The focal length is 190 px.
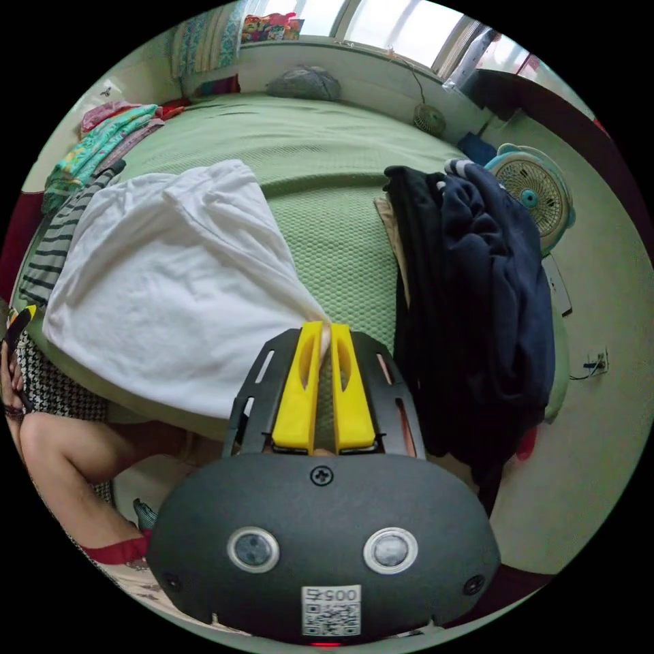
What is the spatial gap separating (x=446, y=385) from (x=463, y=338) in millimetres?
34

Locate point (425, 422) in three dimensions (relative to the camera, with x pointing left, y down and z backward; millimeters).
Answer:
(-78, 74, -130)

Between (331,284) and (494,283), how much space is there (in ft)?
0.472

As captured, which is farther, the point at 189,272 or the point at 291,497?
the point at 189,272

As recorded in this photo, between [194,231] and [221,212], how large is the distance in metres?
0.039

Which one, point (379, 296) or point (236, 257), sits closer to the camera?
point (236, 257)

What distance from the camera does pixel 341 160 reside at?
27.5 cm

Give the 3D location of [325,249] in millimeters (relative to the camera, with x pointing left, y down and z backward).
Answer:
(3, -90, -200)

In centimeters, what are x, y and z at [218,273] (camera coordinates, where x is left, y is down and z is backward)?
(11.0, -5.7, -16.7)

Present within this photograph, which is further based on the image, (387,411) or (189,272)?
(189,272)

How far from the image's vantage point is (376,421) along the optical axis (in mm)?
65

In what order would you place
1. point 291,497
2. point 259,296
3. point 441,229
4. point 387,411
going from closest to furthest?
point 291,497 < point 387,411 < point 441,229 < point 259,296

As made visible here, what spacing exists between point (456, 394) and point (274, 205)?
27.0 centimetres

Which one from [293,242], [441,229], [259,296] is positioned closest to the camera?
[441,229]

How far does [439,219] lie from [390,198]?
123mm

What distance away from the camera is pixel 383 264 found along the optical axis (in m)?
0.210

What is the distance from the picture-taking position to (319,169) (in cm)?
25.4

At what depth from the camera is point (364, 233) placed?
0.711 ft

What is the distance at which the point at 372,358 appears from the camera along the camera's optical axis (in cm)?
9.0

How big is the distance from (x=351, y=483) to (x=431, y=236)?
172 millimetres

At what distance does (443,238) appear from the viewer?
0.118 metres

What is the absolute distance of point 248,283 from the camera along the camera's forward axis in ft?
0.538

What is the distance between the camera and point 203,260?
0.554 ft
